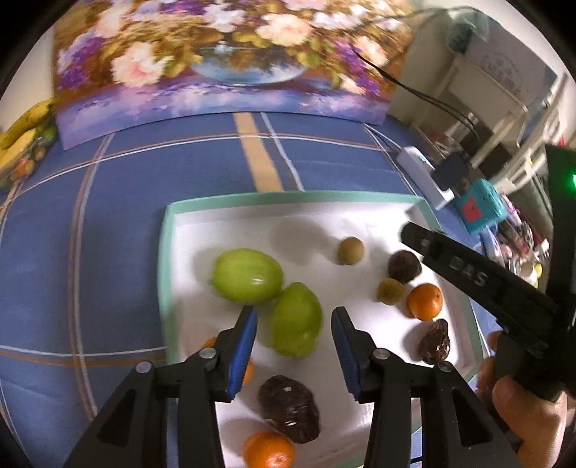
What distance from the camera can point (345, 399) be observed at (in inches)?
5.82

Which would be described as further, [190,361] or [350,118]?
[350,118]

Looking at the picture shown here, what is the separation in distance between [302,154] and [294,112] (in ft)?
0.39

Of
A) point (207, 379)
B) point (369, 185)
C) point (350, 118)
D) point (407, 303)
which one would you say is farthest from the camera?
point (350, 118)

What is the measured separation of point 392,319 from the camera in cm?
19.1

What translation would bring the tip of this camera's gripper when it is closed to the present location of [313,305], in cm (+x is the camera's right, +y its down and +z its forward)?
(1.4, 0.0, 1.1)

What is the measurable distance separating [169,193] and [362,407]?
264 mm

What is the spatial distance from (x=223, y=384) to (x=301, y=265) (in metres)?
0.14

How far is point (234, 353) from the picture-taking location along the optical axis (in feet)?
0.25

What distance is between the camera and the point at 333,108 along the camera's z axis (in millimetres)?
321

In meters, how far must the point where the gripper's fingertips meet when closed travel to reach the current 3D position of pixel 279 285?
0.03

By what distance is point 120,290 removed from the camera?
14.0 cm

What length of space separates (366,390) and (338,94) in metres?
0.40

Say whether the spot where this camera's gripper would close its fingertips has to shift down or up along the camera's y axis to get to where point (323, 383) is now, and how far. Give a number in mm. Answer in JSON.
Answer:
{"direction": "down", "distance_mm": 68}

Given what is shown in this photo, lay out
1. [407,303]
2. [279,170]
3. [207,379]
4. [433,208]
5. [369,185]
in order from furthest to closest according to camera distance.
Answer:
[433,208] → [369,185] → [279,170] → [407,303] → [207,379]

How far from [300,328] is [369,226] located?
15.0 centimetres

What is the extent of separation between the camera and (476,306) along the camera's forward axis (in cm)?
23.6

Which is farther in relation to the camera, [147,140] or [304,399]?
[147,140]

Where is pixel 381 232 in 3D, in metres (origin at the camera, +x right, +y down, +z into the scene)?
(0.102, -0.023, 0.235)

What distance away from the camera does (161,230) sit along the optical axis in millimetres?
171

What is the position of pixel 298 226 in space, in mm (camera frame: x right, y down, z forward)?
(7, -25, 208)

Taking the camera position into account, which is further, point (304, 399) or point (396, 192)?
point (396, 192)

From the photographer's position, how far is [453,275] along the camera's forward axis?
83mm

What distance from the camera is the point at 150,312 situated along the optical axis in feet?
0.46

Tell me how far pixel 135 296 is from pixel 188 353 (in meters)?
0.06

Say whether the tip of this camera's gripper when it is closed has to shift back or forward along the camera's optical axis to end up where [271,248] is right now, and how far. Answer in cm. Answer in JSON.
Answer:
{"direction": "forward", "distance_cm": 6.0}

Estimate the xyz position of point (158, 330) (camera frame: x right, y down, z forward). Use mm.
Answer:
(-100, 59, 138)
